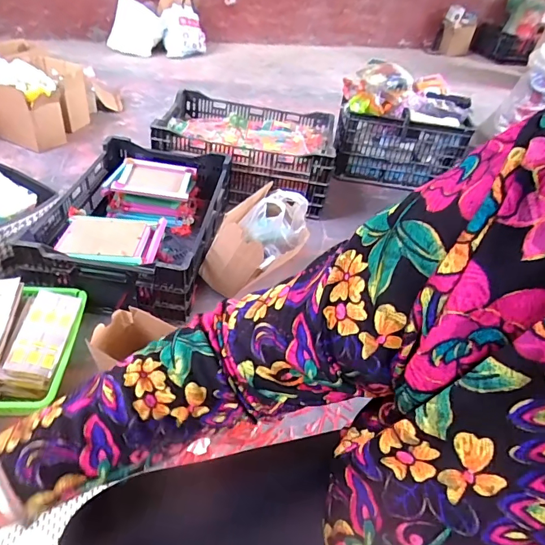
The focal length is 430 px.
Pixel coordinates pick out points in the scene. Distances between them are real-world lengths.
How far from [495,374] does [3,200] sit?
1.239 metres

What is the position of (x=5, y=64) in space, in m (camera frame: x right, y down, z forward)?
(-1.004, -0.780, 1.644)

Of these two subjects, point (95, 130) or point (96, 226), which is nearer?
point (96, 226)

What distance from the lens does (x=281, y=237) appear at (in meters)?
1.134

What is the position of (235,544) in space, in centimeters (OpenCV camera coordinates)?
(-2.9, 20.9, 32.0)

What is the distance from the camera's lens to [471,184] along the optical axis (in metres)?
0.197

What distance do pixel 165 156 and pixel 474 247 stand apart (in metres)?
1.388

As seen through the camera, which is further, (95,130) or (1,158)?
(95,130)

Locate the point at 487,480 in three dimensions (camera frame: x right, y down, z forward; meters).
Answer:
(0.094, 0.091, 0.186)

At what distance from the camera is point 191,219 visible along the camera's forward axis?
1.376 meters

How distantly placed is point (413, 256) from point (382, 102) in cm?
161.4

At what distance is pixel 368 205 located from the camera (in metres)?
1.728

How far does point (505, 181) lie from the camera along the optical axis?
0.569ft

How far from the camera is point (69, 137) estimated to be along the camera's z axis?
1828 mm

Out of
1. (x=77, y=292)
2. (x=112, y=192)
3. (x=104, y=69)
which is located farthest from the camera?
(x=104, y=69)

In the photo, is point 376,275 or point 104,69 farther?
point 104,69

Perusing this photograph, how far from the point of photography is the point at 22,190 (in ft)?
3.680

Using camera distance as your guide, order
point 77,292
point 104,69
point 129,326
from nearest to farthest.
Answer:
point 129,326 → point 77,292 → point 104,69

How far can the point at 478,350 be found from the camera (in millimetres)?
187

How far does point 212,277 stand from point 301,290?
0.896 metres

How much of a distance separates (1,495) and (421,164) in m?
1.800

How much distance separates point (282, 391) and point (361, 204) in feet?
4.879

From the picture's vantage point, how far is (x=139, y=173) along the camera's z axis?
135.2cm
